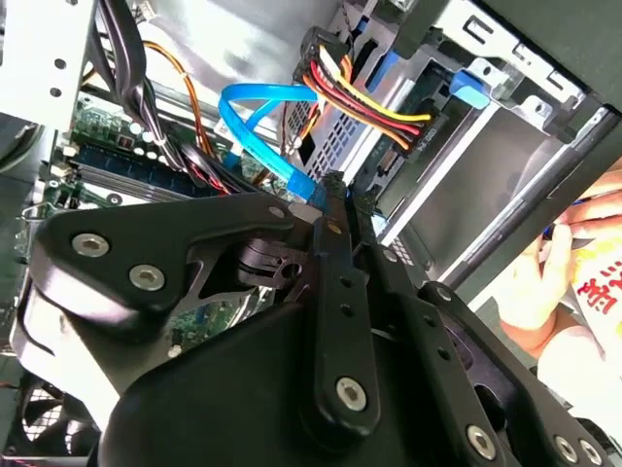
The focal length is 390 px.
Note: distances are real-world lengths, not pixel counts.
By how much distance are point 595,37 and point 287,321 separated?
0.154m

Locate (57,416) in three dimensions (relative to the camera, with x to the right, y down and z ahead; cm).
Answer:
(-20.3, 14.9, 30.7)

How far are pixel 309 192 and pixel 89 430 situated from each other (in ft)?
0.975

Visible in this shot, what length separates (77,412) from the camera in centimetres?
31.2

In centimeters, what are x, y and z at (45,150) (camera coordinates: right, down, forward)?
(-19.7, -6.1, 28.5)

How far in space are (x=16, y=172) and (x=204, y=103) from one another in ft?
0.506

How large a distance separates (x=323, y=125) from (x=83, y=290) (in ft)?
0.623

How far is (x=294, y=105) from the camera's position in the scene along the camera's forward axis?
0.267 metres

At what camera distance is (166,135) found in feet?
0.750

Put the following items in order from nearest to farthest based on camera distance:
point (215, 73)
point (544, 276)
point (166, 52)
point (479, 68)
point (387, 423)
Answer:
1. point (387, 423)
2. point (479, 68)
3. point (166, 52)
4. point (215, 73)
5. point (544, 276)

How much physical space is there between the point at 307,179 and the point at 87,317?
108 millimetres

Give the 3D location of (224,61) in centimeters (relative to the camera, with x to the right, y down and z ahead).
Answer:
(-6.1, -12.4, 28.0)

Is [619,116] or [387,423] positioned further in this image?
[619,116]

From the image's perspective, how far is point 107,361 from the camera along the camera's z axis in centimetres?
6.4

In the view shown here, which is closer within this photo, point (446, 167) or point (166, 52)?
point (446, 167)

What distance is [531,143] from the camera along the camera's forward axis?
209 mm

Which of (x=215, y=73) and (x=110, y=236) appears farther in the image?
(x=215, y=73)

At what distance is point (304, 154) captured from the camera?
0.246 m

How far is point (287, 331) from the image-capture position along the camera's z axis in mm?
80

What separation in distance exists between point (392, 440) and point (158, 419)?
39 millimetres

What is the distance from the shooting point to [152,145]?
11.31 inches

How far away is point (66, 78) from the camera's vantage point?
12.5cm

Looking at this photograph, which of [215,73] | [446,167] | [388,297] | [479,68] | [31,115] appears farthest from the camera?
[215,73]
